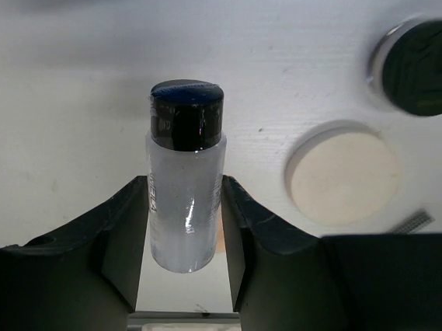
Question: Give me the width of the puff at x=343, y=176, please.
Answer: Roughly 8.8 cm.

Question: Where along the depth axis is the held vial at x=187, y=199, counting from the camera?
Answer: Roughly 12.6 cm.

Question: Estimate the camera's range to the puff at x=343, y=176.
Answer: Roughly 25.4 cm.

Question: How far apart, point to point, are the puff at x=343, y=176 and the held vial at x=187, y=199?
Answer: Roughly 18.1 cm.

